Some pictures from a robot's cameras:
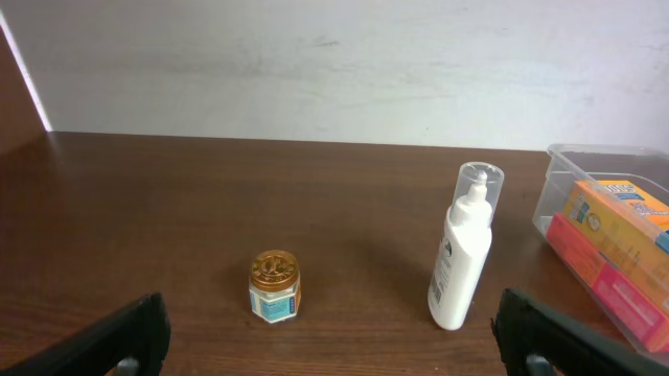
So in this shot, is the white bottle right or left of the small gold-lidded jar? right
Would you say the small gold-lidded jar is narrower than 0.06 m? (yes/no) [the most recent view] yes
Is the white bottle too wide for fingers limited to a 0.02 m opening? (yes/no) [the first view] yes
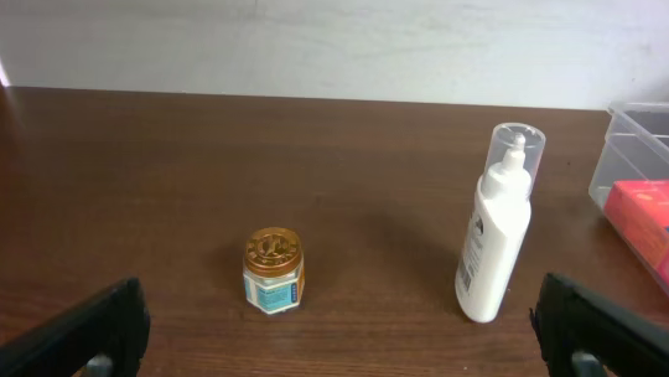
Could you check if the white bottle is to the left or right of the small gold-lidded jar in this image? right
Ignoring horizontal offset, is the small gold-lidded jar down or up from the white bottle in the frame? down
